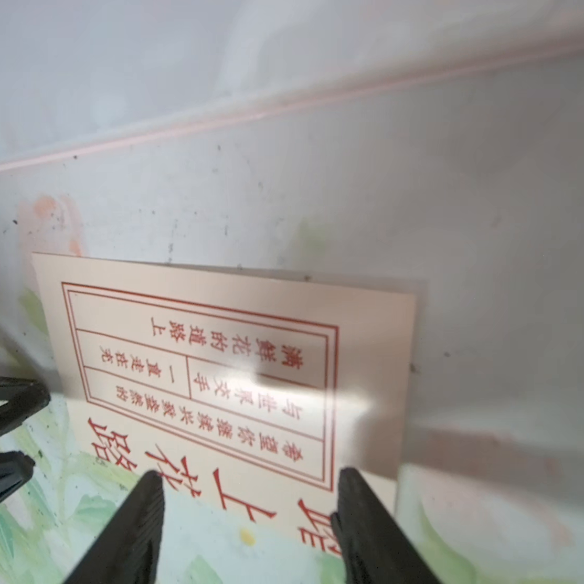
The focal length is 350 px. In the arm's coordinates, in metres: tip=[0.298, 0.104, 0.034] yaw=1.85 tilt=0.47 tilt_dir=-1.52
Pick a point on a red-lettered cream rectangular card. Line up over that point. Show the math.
Red-lettered cream rectangular card: at (235, 383)
Going straight down, the gripper lands at: (285, 422)
Error right in the image ≈ -0.018 m
Error up in the image ≈ 0.008 m
Image right, in the arm's axes = (cos(yaw), sin(yaw)) = (cos(1.85), sin(1.85)) = (-0.276, 0.961)
Image up, in the arm's axes = (-sin(yaw), cos(yaw)) = (-0.961, -0.276)
Move = error right × image right + error up × image up = -0.018 × (-0.276, 0.961) + 0.008 × (-0.961, -0.276) = (-0.003, -0.020) m
New position = tip + move = (0.298, 0.104) + (-0.003, -0.020) = (0.295, 0.084) m
Length of the move = √((-0.003)² + (-0.020)²) = 0.02022 m
Lined up to begin with (within 0.02 m)? 0.02022 ≥ 0.02, so no
